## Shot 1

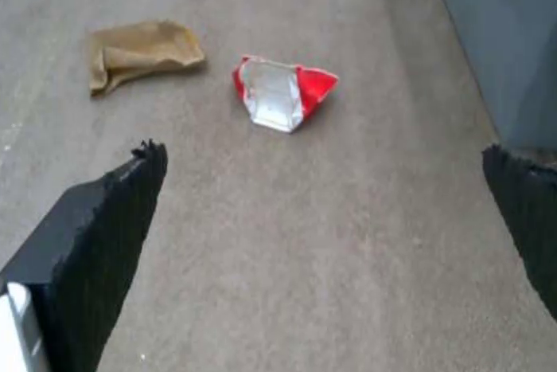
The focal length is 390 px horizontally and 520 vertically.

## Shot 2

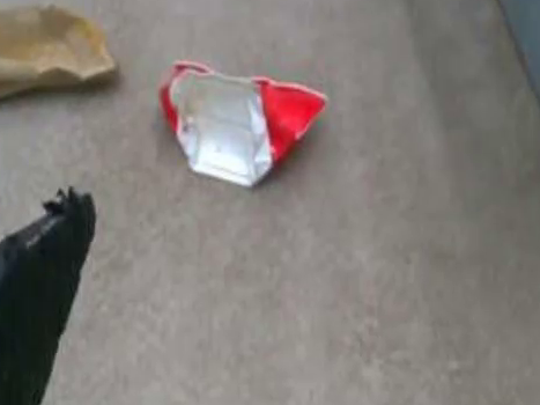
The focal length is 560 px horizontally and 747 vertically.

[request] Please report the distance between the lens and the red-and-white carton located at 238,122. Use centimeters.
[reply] 49.9 cm.
